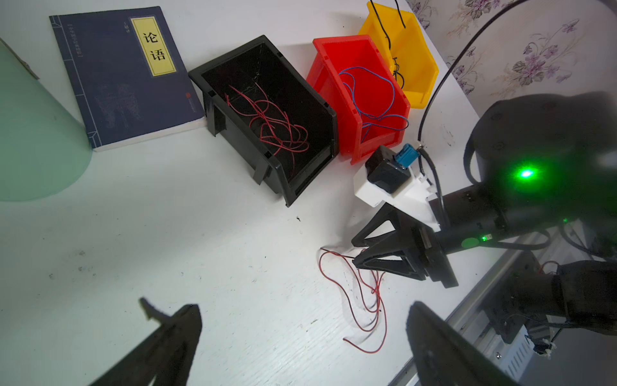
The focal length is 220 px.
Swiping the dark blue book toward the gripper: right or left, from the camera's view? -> right
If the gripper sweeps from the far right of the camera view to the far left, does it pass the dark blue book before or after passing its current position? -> after
